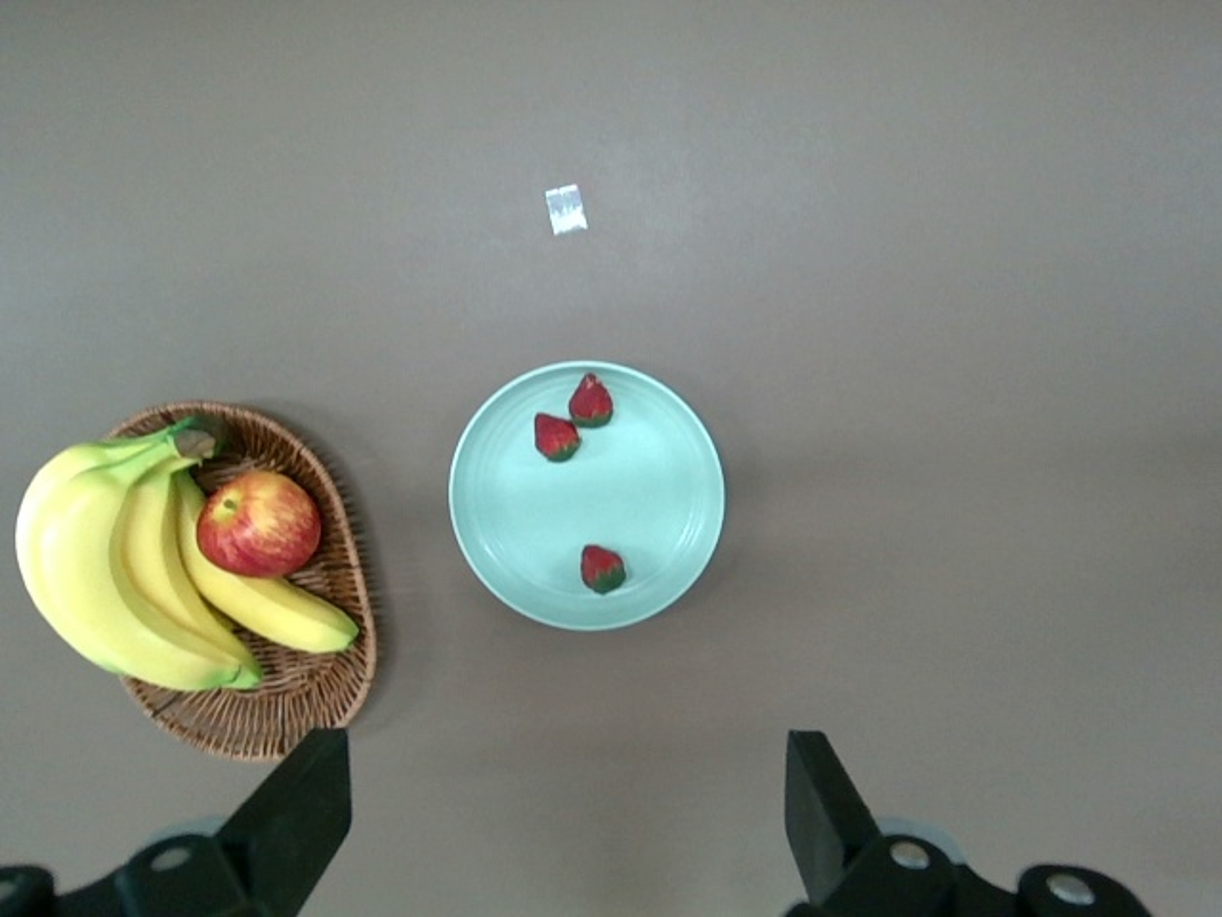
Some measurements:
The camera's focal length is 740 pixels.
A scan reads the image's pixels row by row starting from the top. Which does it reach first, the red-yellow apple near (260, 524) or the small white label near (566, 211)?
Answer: the small white label
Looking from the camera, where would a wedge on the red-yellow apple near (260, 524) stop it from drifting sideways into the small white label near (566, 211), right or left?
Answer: right
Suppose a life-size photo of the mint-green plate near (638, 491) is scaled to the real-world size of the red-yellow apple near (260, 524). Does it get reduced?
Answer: yes
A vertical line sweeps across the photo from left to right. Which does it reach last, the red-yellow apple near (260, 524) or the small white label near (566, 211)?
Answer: the small white label
